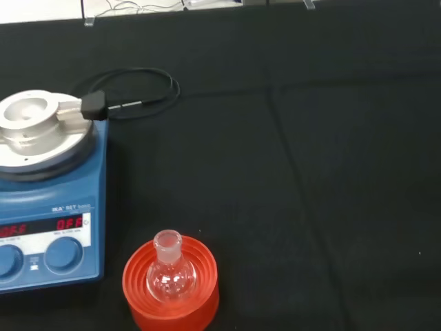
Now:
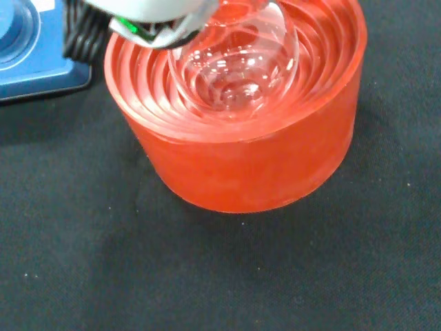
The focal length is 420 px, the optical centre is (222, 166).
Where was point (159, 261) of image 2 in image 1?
out of view
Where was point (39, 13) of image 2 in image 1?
[83, 247]
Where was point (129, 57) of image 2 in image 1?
[131, 279]
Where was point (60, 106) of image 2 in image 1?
[87, 288]
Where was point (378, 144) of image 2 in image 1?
[227, 309]
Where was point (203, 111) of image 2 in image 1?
[159, 300]
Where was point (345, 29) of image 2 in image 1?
[211, 271]
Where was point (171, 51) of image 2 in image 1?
[148, 277]
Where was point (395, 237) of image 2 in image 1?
out of view
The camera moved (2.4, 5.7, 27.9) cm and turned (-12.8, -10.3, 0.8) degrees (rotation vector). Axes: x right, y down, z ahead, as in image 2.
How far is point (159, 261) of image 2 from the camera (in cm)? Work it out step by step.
Match in image 1: out of view, so can't triangulate
Estimated depth ≈ 16.2 cm
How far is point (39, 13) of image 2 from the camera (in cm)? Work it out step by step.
Match in image 1: (83, 247)
Lens distortion: small
Without the rotation = (83, 247) rotated by (12.8, 10.3, -0.8) degrees = (165, 152)
Parallax in y = 152 - 13 = 139 px
Pixels from centre = 152 - 166 = -14 px
Depth = (focal length * move down - pixels from centre * move ahead) / parallax = (420 * 5.7 - (-14) * 27.9) / 139 = (2394 - (-390.6)) / 139 = 2784.6 / 139 = 20.0 cm
